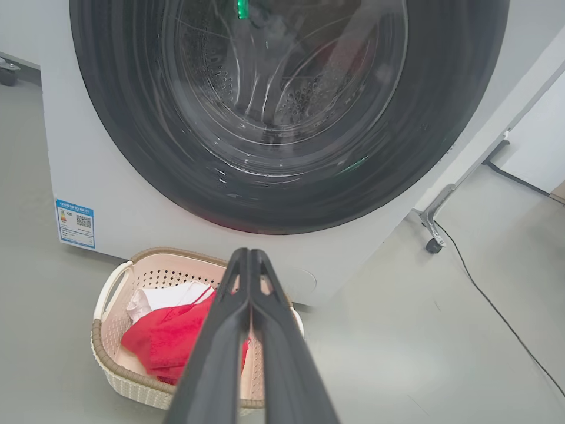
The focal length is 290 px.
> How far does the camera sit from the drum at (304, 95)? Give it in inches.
15.3 in or so.
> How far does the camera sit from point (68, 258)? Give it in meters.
Estimated at 0.497 m.
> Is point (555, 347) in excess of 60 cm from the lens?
yes
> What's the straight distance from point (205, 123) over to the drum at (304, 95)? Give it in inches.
Close to 5.6 in.
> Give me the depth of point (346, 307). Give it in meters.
I'd estimate 0.724 m.
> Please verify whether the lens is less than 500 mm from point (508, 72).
yes
